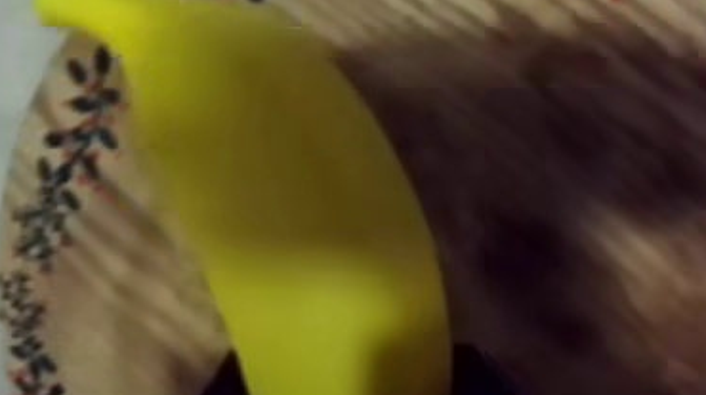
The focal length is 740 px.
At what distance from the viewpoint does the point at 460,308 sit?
20.3 cm

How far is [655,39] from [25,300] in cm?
22.2

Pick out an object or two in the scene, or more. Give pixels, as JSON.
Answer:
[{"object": "yellow banana", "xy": [283, 224]}]

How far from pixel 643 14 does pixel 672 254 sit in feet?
0.204

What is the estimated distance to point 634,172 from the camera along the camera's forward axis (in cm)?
17.7

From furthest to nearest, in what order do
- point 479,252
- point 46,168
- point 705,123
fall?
point 46,168 → point 479,252 → point 705,123

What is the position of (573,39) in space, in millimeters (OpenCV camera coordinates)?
(54, -38, 173)

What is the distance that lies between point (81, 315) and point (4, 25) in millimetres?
109

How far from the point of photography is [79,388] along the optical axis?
0.251 m

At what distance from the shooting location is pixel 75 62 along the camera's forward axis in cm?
21.6

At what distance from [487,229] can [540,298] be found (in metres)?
0.024

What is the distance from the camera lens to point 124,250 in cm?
23.1

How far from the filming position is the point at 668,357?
18.8 cm

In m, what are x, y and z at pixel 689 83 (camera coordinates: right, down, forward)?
(0.082, -0.027, 0.165)

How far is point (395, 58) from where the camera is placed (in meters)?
0.190

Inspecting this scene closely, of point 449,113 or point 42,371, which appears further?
point 42,371

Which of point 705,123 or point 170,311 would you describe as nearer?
point 705,123

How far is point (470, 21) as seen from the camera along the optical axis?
0.180 m
